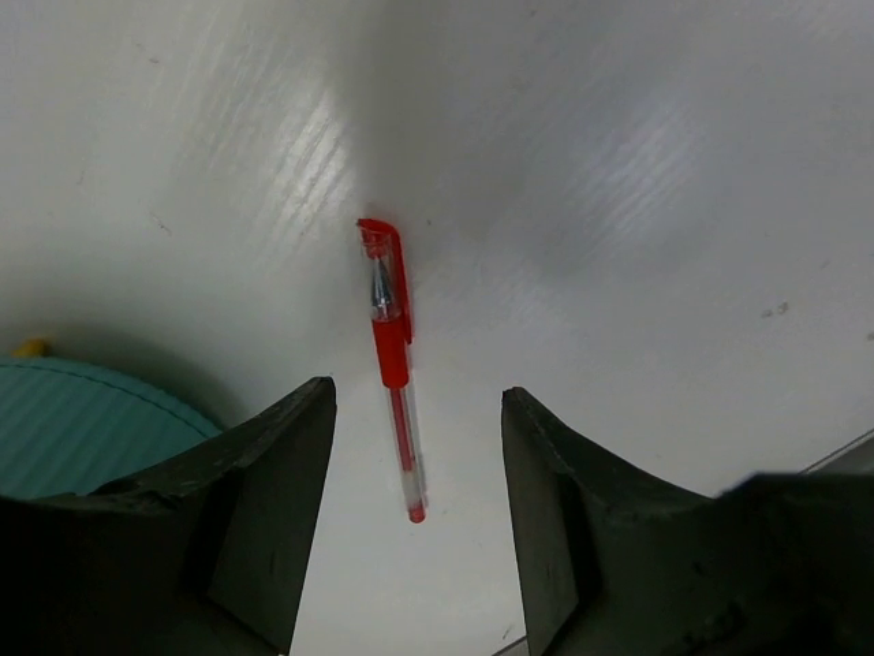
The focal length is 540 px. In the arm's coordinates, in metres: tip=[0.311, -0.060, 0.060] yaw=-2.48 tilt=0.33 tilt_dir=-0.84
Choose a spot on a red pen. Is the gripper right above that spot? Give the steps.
Red pen: pixel (389, 294)
Spot straight below the gripper: (424, 306)
Gap right in the picture ≈ -0.012 m
Gap up in the picture ≈ 0.008 m
Picture right, in the arm's axes = (cos(yaw), sin(yaw)) = (cos(-2.48), sin(-2.48)) = (-0.789, -0.614)
Picture up, in the arm's axes = (-sin(yaw), cos(yaw)) = (0.614, -0.789)
Move = gap right · picture right + gap up · picture up = -0.012 · (-0.789, -0.614) + 0.008 · (0.614, -0.789) = (0.014, 0.001) m
New position = tip + move = (0.311, -0.060) + (0.014, 0.001) = (0.325, -0.059) m
Distance to move = √(0.014² + 0.001²) = 0.014 m
Lined up (within 0.02 m)? 0.014 < 0.02, so yes
